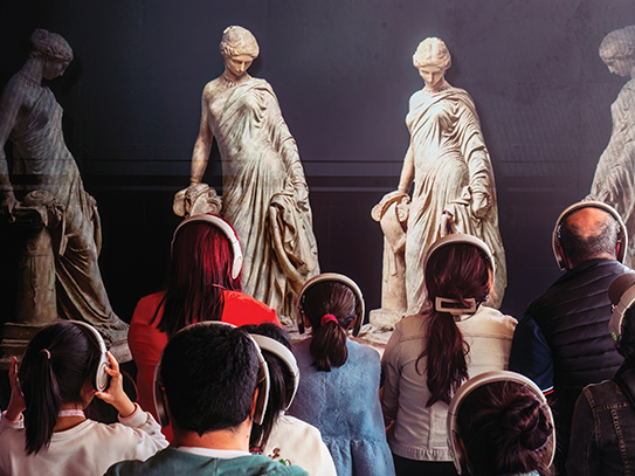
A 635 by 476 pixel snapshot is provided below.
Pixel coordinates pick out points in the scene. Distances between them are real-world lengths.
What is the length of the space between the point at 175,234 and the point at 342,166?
419 centimetres

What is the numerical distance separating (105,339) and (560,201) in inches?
188

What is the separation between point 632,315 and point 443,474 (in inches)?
40.4

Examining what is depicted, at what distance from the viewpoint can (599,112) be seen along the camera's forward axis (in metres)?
6.90

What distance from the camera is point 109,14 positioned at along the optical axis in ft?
22.0

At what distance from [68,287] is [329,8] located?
3806mm

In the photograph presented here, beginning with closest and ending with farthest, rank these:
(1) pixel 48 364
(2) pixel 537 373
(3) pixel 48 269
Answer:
(1) pixel 48 364
(2) pixel 537 373
(3) pixel 48 269

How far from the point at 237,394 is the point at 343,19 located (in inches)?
236

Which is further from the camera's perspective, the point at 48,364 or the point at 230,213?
the point at 230,213

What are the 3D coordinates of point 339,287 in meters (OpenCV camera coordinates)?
(0.09, 0.20, 2.68)

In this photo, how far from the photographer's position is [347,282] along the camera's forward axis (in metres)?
2.70

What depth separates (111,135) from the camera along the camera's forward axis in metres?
6.70

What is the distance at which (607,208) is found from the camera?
286 cm

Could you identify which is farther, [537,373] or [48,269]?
[48,269]

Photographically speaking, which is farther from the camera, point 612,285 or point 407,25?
point 407,25

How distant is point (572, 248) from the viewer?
9.23 feet

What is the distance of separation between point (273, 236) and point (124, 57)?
234 cm

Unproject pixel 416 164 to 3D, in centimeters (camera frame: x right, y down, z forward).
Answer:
(100, -74, 672)

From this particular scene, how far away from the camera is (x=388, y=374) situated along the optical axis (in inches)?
106

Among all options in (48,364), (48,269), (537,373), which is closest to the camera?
(48,364)

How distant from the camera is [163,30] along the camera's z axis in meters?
6.78

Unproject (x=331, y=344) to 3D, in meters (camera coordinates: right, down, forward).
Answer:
(0.05, 0.40, 2.50)

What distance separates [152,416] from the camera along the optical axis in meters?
2.35
